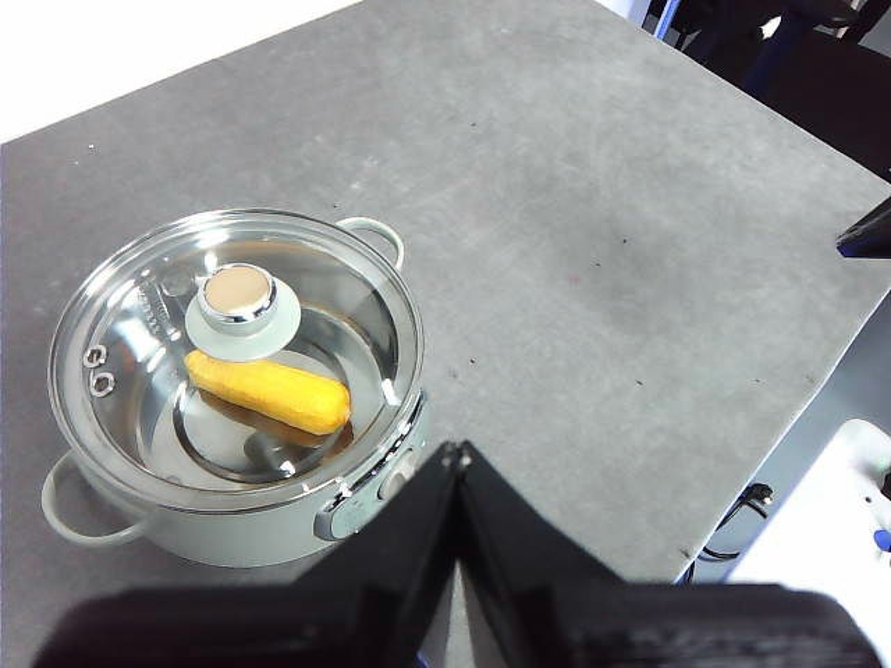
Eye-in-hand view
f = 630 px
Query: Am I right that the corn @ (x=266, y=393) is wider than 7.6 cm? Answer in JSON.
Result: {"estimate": false}
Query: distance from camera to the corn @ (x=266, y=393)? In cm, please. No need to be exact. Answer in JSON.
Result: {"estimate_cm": 48}
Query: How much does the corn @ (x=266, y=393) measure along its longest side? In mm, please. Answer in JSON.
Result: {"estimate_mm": 131}
